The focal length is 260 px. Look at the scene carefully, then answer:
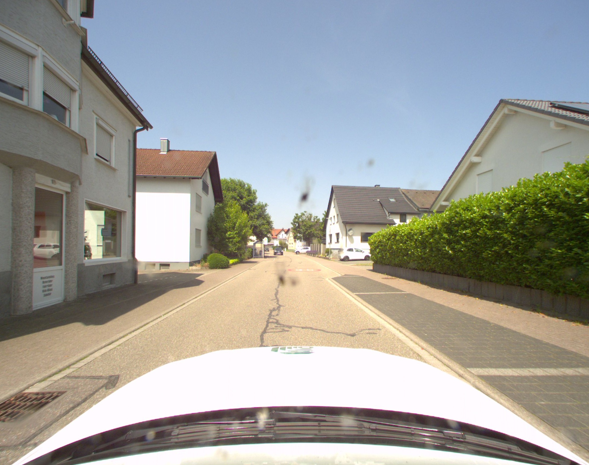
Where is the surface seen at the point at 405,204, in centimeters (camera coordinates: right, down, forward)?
(1428, -354, 3425)

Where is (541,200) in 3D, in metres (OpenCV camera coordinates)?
(5.22, -0.66, 5.70)

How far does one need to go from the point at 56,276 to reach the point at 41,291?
1.77 feet

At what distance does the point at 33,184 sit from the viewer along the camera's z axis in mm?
5507

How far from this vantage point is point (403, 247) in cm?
1218

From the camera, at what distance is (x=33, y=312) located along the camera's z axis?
5.37 metres

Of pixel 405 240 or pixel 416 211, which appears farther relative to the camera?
pixel 416 211

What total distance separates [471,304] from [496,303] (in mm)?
757

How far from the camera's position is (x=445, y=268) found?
31.0 feet

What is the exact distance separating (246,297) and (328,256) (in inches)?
1063

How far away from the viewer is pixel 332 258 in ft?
104

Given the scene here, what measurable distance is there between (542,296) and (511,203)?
2355 mm

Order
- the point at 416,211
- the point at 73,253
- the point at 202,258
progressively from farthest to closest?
the point at 416,211 > the point at 202,258 > the point at 73,253

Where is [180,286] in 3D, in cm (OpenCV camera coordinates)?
(-447, 209, 996)

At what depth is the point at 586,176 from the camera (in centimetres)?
514

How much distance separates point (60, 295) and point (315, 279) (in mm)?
9578

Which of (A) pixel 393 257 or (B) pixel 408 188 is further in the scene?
(B) pixel 408 188

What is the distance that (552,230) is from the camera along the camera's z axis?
5.54m

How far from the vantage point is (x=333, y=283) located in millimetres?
11294

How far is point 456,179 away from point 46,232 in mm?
19063

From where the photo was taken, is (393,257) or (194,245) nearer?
(393,257)

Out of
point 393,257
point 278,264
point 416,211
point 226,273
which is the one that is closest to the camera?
point 393,257

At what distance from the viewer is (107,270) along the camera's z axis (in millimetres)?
8597
